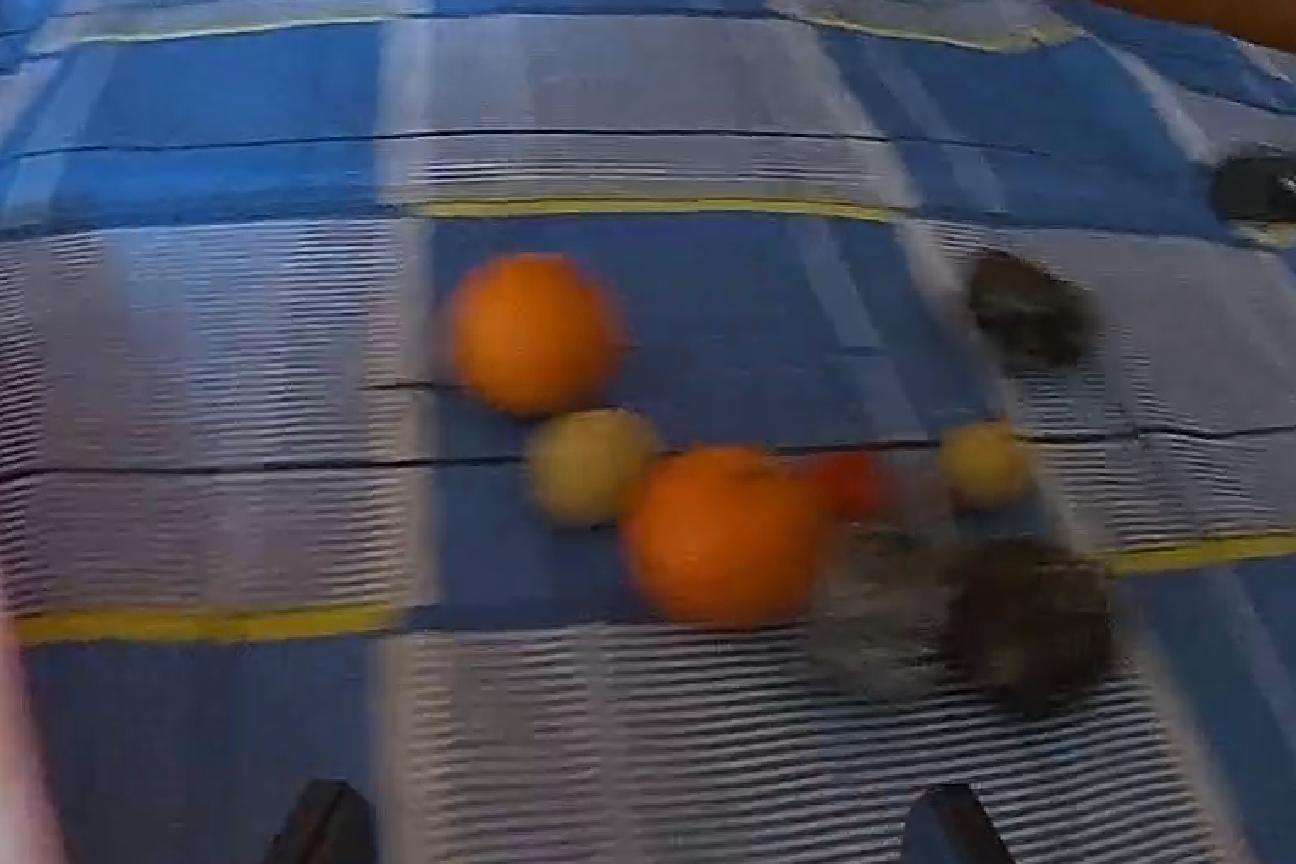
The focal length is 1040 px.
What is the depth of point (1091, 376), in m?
0.302
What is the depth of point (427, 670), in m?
0.214
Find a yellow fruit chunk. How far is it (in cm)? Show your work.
Position in the image: (592, 454)
Opposite edges: (593, 410), (593, 526)
Span in pixels = 526 - 410 = 116 px
Actual span ≈ 2.6 cm
Distance from the camera = focal length * actual span / span in pixels = 1040 * 2.6 / 116 = 23.3 cm
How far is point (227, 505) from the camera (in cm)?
23.6
